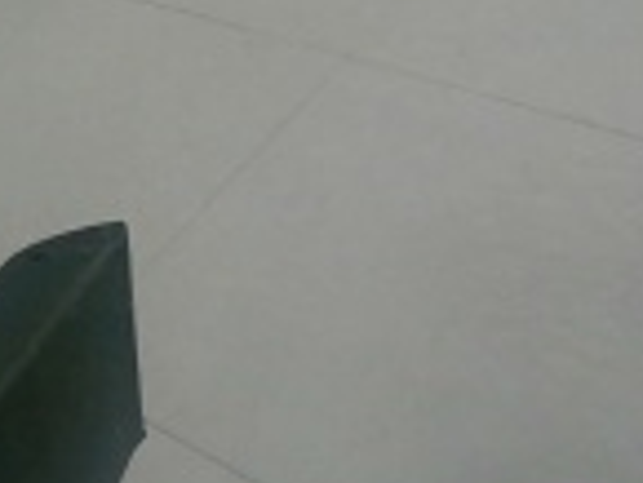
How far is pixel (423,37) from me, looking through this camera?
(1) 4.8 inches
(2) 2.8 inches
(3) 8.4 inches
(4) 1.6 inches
3
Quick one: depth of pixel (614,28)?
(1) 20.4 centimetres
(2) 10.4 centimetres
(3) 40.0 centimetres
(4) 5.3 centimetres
1
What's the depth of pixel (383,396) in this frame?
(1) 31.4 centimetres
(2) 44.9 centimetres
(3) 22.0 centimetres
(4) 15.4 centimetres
4
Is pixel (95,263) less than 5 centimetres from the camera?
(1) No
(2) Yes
1
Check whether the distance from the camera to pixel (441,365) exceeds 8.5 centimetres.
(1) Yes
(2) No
1
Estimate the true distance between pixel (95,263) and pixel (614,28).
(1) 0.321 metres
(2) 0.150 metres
2
